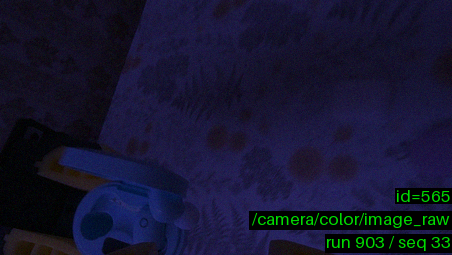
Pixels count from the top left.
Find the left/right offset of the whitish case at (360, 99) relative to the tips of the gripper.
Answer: 155 mm to the right
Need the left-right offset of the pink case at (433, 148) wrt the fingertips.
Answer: 189 mm to the right
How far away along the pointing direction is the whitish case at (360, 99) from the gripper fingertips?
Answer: About 223 mm
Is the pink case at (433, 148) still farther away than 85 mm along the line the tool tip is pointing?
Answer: Yes
